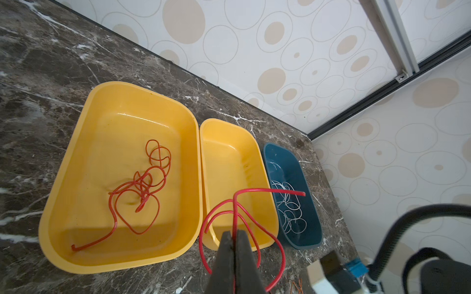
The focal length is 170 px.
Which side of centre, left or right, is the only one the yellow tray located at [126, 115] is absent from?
right

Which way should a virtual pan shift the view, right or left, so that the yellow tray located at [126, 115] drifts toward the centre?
left

